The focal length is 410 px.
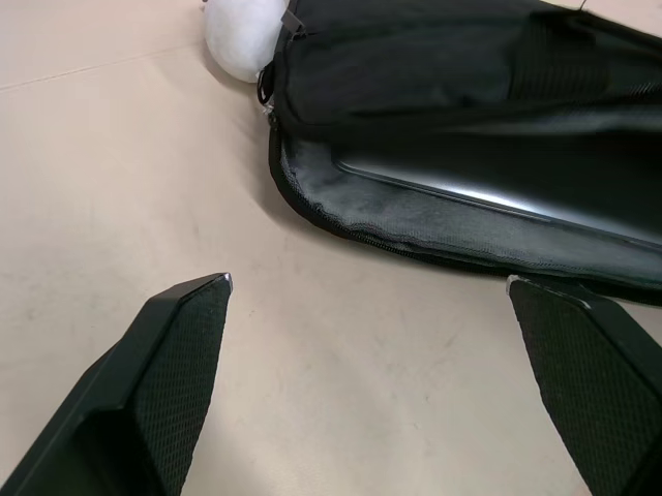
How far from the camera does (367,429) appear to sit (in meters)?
0.156

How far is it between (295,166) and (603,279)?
17.5 centimetres

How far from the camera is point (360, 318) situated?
18.4 cm

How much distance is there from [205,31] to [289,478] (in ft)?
1.021

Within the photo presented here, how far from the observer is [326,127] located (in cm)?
19.2

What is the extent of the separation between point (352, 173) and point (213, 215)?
0.250 ft

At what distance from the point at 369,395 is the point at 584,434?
100 mm

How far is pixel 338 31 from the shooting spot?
0.757ft

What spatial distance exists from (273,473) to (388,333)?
7.3 cm

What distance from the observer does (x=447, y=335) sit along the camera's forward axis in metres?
0.183

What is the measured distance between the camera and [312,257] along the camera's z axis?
20.2cm

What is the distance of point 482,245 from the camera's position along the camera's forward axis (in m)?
0.215

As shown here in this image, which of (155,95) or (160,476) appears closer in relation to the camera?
(160,476)

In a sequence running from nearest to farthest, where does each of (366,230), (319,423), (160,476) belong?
(160,476) → (319,423) → (366,230)

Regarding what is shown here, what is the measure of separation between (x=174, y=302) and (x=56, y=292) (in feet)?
0.419

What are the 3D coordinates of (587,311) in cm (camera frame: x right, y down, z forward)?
(4.6, 1.2, 7.2)

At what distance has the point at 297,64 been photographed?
8.68 inches

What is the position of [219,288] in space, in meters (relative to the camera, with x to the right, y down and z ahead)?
(-0.025, 0.010, 0.092)

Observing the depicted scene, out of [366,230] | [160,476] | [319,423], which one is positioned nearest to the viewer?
[160,476]

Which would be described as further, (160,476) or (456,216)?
(456,216)

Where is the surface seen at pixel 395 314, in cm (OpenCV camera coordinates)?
(3.0, 3.1, 18.7)

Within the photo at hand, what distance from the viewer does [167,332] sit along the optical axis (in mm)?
68

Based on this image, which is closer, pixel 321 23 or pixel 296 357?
pixel 296 357
